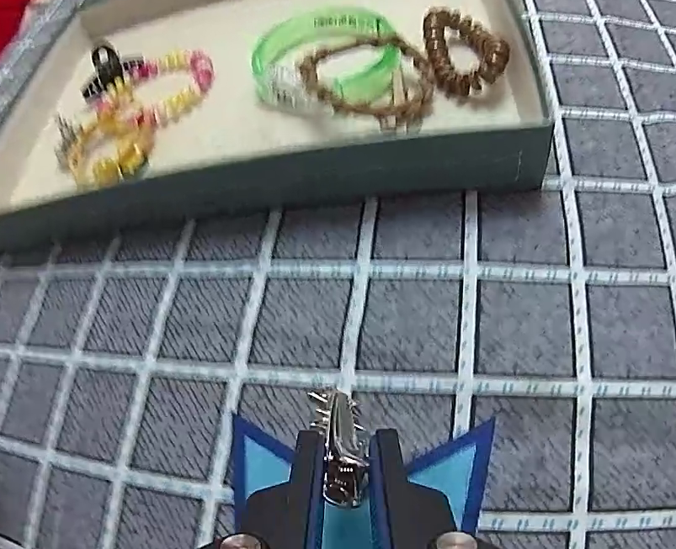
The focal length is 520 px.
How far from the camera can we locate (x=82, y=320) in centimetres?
20.7

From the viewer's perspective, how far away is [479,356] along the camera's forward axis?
0.163 m

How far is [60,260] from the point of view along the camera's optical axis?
229 millimetres

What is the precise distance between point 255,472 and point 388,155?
0.118 meters

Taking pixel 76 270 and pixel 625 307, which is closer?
pixel 625 307

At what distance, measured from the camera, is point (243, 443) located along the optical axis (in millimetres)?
165

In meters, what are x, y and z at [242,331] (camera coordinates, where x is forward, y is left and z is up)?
(0.187, 0.035, -0.021)

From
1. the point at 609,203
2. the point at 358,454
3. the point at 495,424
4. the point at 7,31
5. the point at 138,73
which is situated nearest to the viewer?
the point at 358,454

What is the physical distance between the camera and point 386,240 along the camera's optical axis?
194mm

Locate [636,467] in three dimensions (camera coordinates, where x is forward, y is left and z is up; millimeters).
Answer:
(134, -94, -58)

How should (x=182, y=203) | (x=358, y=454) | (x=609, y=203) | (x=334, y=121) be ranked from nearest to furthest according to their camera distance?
(x=358, y=454) → (x=609, y=203) → (x=182, y=203) → (x=334, y=121)

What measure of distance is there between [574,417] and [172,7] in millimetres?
356

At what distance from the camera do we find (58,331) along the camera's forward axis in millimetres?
207

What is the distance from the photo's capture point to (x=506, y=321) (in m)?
0.168

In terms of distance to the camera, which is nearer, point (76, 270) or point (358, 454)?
point (358, 454)

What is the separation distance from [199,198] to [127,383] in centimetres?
7.9

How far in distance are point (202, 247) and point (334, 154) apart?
0.071 metres

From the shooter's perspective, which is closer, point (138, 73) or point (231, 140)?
point (231, 140)

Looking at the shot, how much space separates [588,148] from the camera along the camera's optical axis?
0.652 feet

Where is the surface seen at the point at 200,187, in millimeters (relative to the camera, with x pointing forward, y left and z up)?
(198, 54, 35)

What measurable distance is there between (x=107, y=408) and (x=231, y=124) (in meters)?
0.144

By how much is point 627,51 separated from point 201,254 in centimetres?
23.9

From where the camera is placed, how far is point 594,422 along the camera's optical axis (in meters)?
0.144
